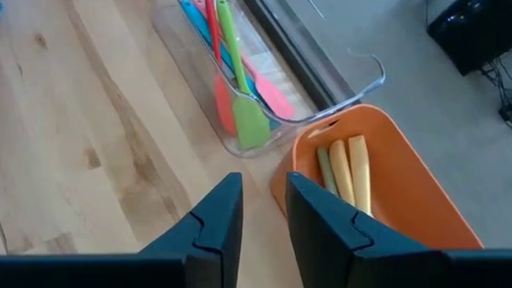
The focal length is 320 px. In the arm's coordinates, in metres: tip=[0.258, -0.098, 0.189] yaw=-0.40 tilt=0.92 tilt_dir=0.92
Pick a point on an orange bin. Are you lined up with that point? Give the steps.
Orange bin: pixel (388, 185)
Going straight down, the gripper lands at: (181, 265)
Error right in the picture ≈ 0.227 m
Error up in the picture ≈ 0.092 m
Picture right, in the arm's axes = (cos(yaw), sin(yaw)) = (cos(-0.40), sin(-0.40)) = (0.921, -0.389)
Picture up, in the arm's axes = (-sin(yaw), cos(yaw)) = (0.389, 0.921)
Move = error right × picture right + error up × picture up = 0.227 × (0.921, -0.389) + 0.092 × (0.389, 0.921) = (0.245, -0.004) m
Target = tip + move = (0.258, -0.098) + (0.245, -0.004) = (0.503, -0.102) m
Distance to move = √(0.245² + (-0.004)²) = 0.245 m
Lined up (within 0.02 m)? 0.245 ≥ 0.02, so no
